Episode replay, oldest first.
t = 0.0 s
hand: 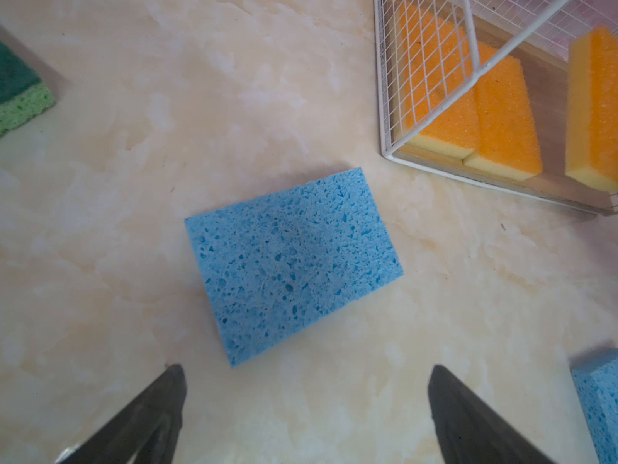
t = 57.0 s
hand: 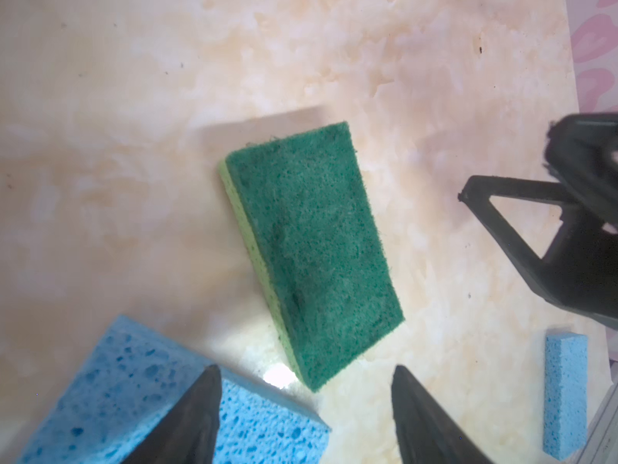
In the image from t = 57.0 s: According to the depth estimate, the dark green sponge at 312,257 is 128 mm from the camera.
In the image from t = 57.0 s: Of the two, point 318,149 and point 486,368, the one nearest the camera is point 318,149.
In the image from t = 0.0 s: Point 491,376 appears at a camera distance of 200 mm.
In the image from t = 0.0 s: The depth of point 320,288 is 152 mm.
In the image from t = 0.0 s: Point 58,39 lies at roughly 150 mm from the camera.
